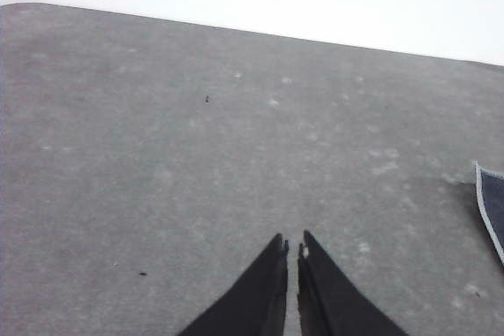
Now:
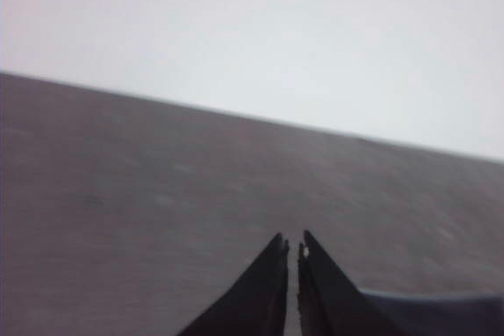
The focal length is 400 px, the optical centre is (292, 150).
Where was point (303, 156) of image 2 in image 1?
[403, 72]
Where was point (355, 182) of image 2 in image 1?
[466, 92]
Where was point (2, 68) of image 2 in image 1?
[104, 5]
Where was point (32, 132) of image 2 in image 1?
[134, 49]
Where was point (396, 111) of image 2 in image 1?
out of view
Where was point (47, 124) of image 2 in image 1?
[147, 44]
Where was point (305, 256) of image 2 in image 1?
on the gripper
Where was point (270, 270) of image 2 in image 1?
on the gripper
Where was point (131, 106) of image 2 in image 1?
[222, 33]
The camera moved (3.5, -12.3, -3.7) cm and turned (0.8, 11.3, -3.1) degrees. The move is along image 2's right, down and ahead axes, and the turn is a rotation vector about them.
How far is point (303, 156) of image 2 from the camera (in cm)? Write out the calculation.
Match in image 1: (403, 72)
Lens distortion: small
With the camera's turn undone = (403, 72) rotated by (-0.8, -11.3, 3.1) degrees = (325, 84)
Shift in y = 84 - 156 = -72 px
Pixels from centre = 84 - 150 = -66 px
Depth = (focal length · move down - pixels from centre · move ahead) / shift = (400 · (-12.3) - (-66) · (-3.7)) / (-72) = (-4920 - 244.2) / (-72) = -5164.2 / (-72) = 71.7 cm
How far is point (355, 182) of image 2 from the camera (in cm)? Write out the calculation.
Match in image 1: (466, 92)
Lens distortion: small
With the camera's turn undone = (466, 92) rotated by (-0.8, -11.3, 3.1) degrees = (381, 108)
Shift in y = 108 - 182 = -74 px
Pixels from centre = 108 - 150 = -42 px
Depth = (focal length · move down - pixels from centre · move ahead) / shift = (400 · (-12.3) - (-42) · (-3.7)) / (-74) = (-4920 - 155.4) / (-74) = -5075.4 / (-74) = 68.6 cm
